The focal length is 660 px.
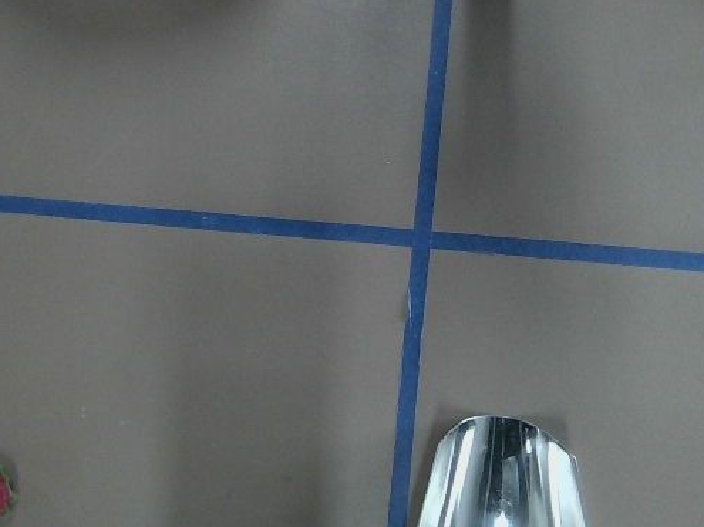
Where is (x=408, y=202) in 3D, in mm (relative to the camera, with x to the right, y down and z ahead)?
(32, -34, 365)

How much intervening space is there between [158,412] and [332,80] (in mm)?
211

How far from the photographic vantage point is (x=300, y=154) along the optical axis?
0.371m

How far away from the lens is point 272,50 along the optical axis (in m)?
0.376

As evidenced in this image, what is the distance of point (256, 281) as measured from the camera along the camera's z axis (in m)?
0.367

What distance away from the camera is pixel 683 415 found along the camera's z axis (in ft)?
1.147

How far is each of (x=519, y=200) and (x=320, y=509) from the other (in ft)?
0.658

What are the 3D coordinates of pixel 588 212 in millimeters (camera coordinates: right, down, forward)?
(129, -28, 359)

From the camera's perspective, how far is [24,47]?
38.4cm

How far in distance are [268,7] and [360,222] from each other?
0.443 feet

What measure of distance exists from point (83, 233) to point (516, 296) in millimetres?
246

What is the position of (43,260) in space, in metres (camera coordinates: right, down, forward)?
(-0.176, -0.002, 0.375)

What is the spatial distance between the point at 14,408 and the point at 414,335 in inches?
9.02

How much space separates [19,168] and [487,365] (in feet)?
0.947

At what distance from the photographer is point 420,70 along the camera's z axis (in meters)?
0.370

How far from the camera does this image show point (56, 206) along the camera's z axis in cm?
37.7

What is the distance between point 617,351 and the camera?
0.354 m

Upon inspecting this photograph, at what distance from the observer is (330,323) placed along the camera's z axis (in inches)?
14.31
